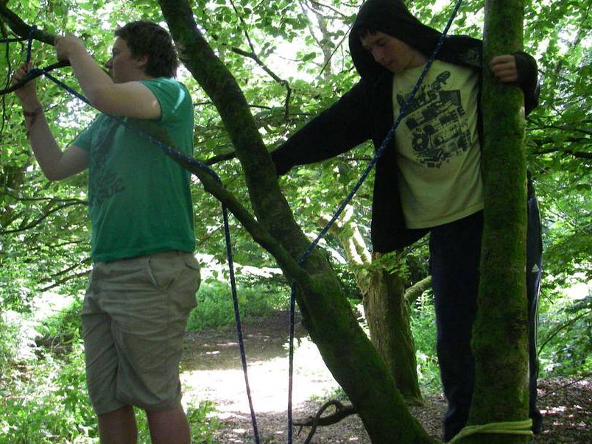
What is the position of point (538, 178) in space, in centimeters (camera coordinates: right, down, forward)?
(171, -31, 434)

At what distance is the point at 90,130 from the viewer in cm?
220

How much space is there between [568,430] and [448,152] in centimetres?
319

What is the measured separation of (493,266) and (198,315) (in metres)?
15.3

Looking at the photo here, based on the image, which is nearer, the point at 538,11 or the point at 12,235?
the point at 538,11

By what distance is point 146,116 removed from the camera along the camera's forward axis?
1877 mm

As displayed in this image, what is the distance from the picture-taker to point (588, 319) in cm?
404

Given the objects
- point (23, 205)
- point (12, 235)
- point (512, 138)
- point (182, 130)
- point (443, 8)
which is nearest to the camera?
point (512, 138)

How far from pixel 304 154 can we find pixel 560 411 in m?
3.98

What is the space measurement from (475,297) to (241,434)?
4.68 m

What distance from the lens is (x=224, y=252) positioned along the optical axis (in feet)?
18.0

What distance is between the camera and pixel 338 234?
6.67 m

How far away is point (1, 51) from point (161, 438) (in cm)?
298

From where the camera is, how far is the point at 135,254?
191 centimetres

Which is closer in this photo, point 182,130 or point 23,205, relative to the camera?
point 182,130

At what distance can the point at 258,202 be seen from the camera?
1.98 metres

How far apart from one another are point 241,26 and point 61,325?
22.1 ft

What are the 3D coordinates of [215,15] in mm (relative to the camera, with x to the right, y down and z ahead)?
(-626, -1601, 4616)

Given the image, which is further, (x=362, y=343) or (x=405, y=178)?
(x=405, y=178)

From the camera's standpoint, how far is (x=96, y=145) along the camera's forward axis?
2.11 meters

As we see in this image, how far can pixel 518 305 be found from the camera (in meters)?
1.59

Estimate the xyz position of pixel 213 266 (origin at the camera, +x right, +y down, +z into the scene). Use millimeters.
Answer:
(-962, 511, 6979)

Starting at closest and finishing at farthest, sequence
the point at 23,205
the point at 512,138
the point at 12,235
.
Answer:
the point at 512,138
the point at 23,205
the point at 12,235
